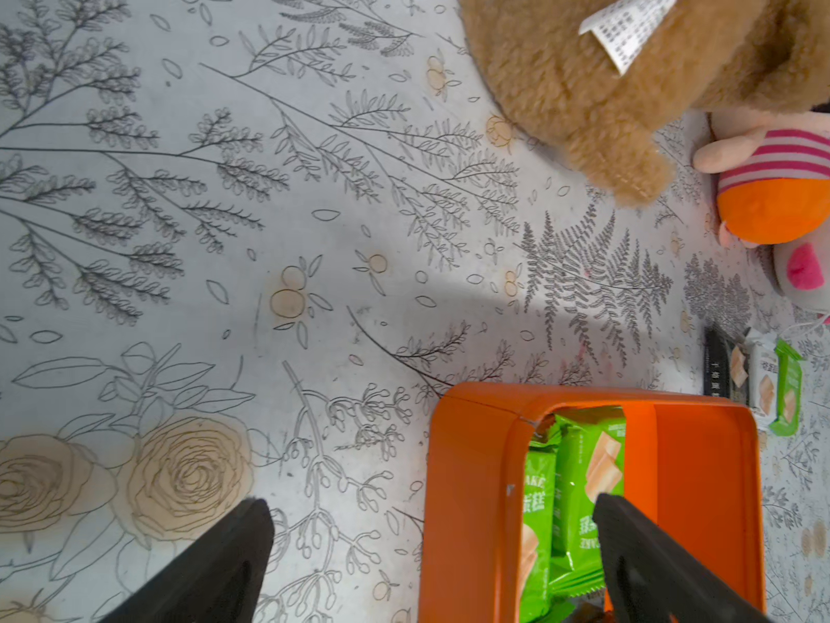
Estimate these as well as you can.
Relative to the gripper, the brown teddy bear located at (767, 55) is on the right.
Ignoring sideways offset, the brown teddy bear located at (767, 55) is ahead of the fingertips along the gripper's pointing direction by 18 centimetres.
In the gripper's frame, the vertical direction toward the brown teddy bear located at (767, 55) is up.
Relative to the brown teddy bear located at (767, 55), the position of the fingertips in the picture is lower.
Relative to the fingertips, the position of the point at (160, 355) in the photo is higher.
